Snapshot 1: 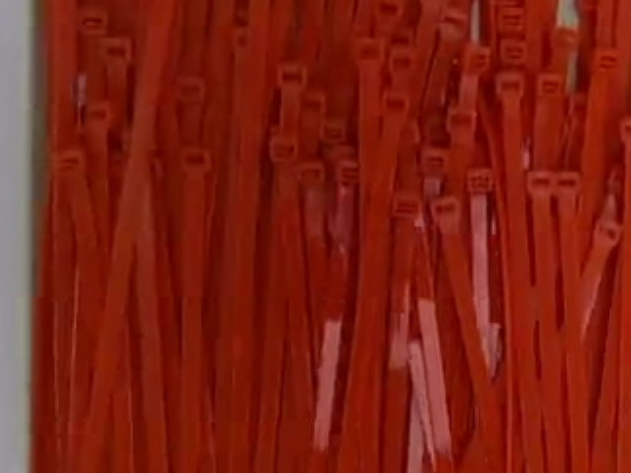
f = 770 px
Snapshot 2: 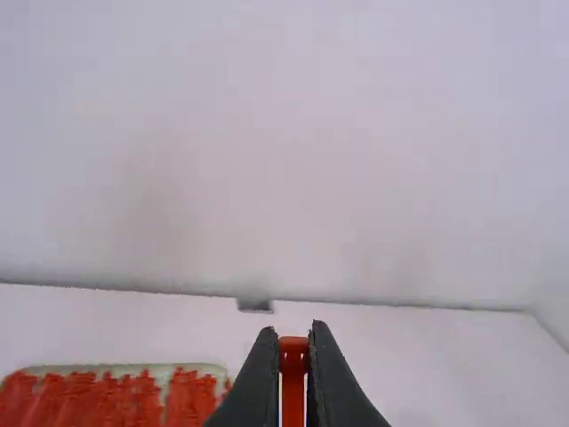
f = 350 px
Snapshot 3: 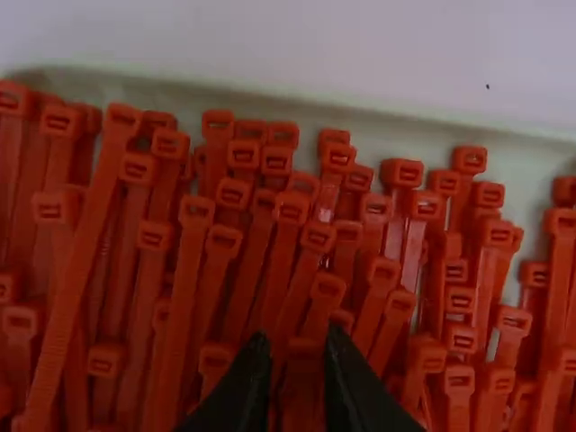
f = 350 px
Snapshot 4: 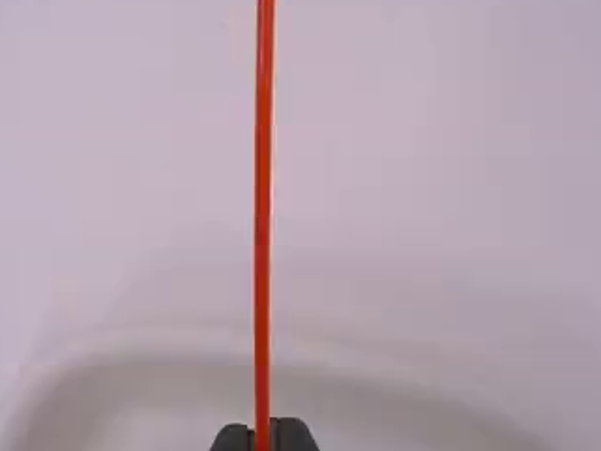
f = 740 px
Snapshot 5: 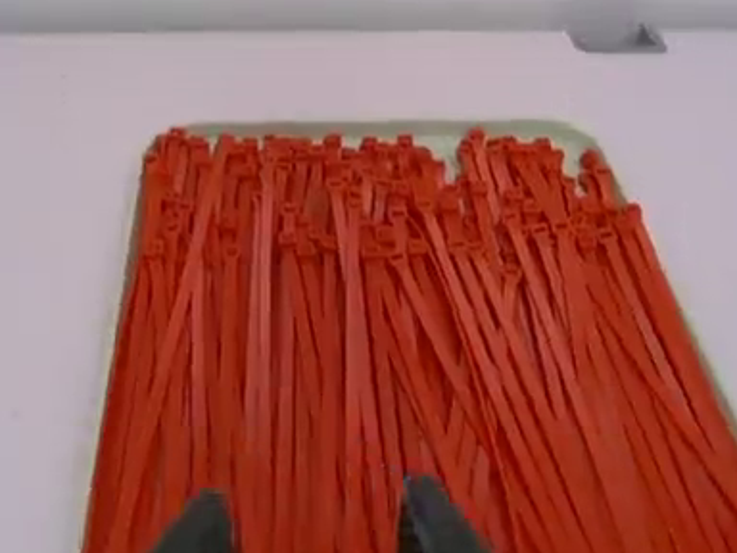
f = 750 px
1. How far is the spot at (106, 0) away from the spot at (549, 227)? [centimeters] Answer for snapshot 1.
15.6
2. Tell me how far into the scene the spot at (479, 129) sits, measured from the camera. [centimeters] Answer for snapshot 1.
24.5
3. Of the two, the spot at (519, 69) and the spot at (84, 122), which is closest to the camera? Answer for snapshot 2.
spot at (84, 122)
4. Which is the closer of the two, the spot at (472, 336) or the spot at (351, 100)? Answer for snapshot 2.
spot at (351, 100)
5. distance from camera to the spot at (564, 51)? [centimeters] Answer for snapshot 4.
32.2
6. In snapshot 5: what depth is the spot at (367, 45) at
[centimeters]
52.1
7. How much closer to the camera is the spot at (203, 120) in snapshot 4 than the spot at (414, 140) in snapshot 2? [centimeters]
21.2
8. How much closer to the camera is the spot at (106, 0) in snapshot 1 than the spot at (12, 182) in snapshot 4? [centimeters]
6.5
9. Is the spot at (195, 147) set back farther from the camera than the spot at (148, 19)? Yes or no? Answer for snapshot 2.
yes
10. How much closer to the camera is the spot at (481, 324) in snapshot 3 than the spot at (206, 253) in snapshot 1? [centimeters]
14.4
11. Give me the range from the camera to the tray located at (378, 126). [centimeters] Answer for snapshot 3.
10.8
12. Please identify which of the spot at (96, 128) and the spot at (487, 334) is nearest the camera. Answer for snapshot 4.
spot at (487, 334)
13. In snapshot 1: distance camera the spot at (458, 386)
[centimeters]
25.1
